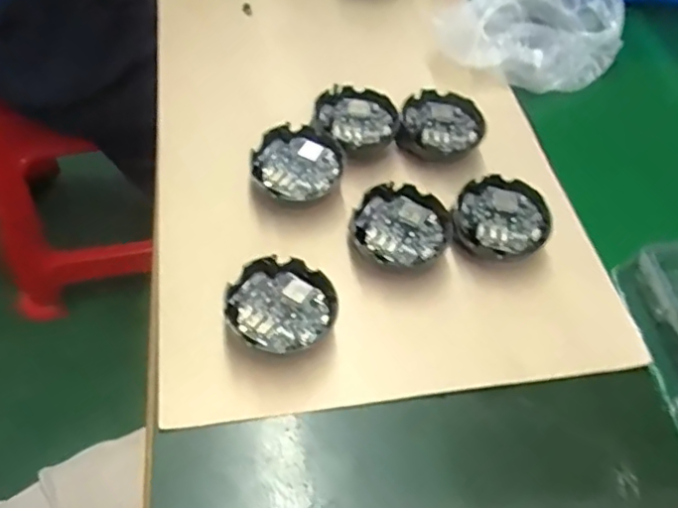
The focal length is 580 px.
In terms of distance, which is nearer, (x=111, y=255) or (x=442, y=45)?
(x=442, y=45)

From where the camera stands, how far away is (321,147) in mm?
460

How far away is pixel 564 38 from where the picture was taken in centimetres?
57.1

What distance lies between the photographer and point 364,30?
0.620 meters

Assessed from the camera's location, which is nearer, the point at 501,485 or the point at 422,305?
the point at 501,485

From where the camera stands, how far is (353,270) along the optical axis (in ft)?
1.418

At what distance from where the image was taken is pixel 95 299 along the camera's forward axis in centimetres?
119.2

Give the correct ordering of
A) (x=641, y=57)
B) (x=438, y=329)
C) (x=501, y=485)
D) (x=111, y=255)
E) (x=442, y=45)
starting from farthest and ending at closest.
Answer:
(x=111, y=255), (x=641, y=57), (x=442, y=45), (x=438, y=329), (x=501, y=485)

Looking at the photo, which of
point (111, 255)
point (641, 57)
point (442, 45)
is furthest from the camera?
point (111, 255)

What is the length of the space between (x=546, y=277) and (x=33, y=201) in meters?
1.391

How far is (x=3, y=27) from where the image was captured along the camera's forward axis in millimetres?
722

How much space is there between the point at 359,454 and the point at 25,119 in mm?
707

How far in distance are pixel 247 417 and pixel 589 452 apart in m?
0.217

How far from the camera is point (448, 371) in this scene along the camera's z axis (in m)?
0.389

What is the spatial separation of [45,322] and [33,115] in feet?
1.884

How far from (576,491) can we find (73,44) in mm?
725

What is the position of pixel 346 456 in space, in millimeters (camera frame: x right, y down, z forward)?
(5, 123, 354)

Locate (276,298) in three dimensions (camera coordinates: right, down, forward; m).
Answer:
(-0.041, 0.029, 0.381)

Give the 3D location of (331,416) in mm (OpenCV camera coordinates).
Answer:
(-5, 102, 365)

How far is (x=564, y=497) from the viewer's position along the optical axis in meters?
0.354

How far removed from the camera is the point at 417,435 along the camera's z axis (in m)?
0.368

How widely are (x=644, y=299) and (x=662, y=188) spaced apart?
0.742 feet
